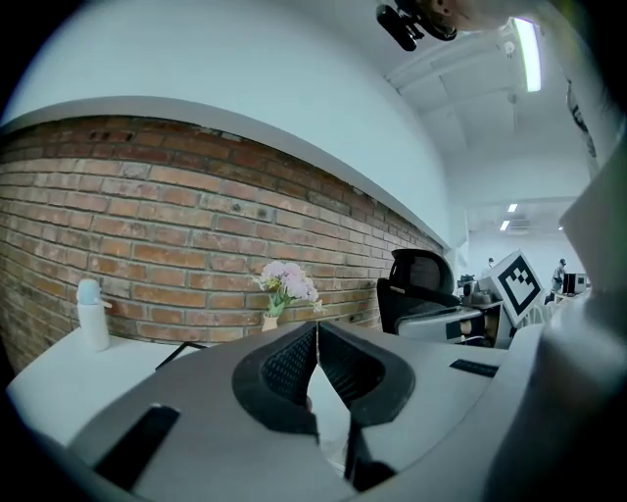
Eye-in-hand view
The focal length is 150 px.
Point (365, 290) sits 760 mm from the camera.
Point (288, 169) sits 510 mm from the camera.
Point (336, 129) sits 444 mm from the camera.
Point (238, 203) sits 422 mm from the camera.
Point (204, 169) sits 355 mm from the camera.
Point (203, 271) sits 367 mm from the camera.
Point (292, 151) is at a depth of 450 mm.
